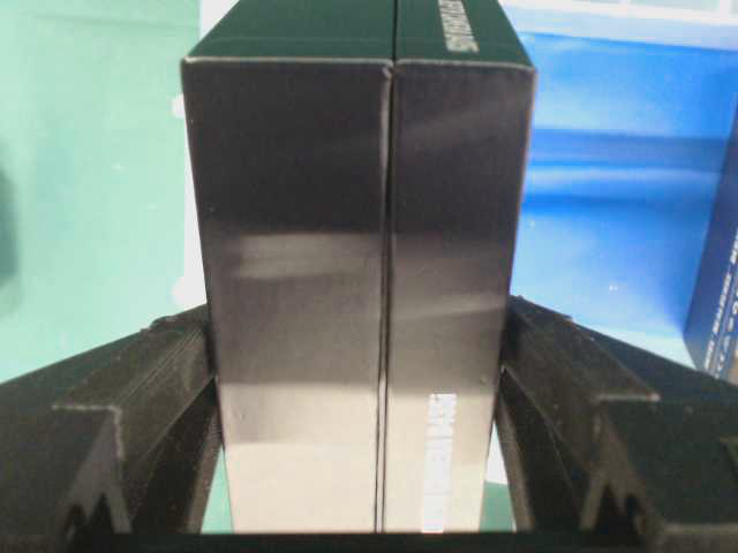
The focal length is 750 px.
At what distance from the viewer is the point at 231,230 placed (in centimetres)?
11.5

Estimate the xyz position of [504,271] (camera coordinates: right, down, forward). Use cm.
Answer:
(2.3, -0.2, 12.1)

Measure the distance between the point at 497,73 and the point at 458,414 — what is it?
62mm

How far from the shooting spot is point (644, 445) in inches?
3.25

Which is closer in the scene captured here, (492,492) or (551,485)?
(551,485)

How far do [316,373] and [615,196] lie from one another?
11.54 inches

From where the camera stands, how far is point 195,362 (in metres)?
0.124

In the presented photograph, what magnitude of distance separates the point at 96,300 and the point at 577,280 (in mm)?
307

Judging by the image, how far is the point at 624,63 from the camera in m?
0.363

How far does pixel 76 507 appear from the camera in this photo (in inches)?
3.24

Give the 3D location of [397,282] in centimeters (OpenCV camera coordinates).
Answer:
(0.5, -0.1, 12.1)

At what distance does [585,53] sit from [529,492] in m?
0.294

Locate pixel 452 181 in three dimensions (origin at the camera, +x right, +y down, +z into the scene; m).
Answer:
(0.013, -0.016, 0.111)

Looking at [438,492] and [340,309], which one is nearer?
[340,309]

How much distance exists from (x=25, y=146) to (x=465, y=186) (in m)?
0.431

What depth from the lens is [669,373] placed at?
102 millimetres

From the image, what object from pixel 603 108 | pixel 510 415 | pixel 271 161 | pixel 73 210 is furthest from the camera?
pixel 73 210

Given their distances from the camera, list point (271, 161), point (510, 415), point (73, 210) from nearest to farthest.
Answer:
point (271, 161), point (510, 415), point (73, 210)

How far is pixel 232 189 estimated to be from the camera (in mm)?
111

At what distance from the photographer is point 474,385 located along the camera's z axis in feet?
0.433

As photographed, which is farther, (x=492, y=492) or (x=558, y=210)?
(x=492, y=492)

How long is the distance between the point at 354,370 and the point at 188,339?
29 mm

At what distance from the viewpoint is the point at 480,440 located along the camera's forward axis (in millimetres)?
138
